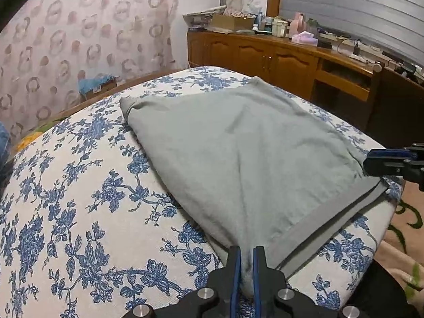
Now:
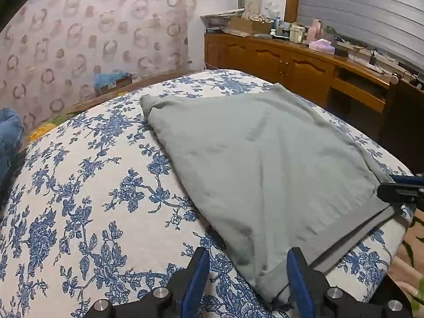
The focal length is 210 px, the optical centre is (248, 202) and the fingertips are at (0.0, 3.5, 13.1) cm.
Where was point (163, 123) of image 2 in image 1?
[141, 123]
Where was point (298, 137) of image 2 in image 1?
[277, 128]
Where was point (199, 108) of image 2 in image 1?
[178, 106]
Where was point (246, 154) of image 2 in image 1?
[225, 149]
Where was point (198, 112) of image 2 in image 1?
[177, 110]
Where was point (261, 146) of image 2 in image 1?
[239, 140]
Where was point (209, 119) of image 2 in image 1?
[187, 116]
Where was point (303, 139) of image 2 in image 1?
[283, 130]
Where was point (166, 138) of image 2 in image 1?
[145, 137]
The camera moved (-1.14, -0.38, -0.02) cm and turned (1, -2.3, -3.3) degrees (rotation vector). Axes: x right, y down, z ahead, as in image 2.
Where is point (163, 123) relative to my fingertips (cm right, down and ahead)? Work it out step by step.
In image 1: (141, 123)
Lens distortion: too large to triangulate
Depth by eye ≈ 21.2 cm
Right of the camera ≈ -9.6 cm
Down from the camera ≈ -9.0 cm
From the fingertips = (right, down, depth) - fingertips = (-9.6, -9.0, 21.2) - (0.0, 3.5, 13.1) = (-9.6, -12.5, 8.1) cm
If I closed now, would that point be between the fingertips? no
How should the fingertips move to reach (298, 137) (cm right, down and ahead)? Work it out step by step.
In image 1: (277, 128)
Lens distortion: small
With the camera's turn undone = (277, 128) rotated by (-1, 2.3, 3.3) degrees = (290, 134)
Disparity in x = 290 - 298 = -8 px, too small to triangulate
Depth by eye ≈ 22.5 cm
Right of the camera ≈ 5.7 cm
Down from the camera ≈ -7.4 cm
From the fingertips = (right, down, depth) - fingertips = (5.7, -7.4, 22.5) - (0.0, 3.5, 13.1) = (5.7, -10.9, 9.4) cm
If I closed now, would that point be between the fingertips? no
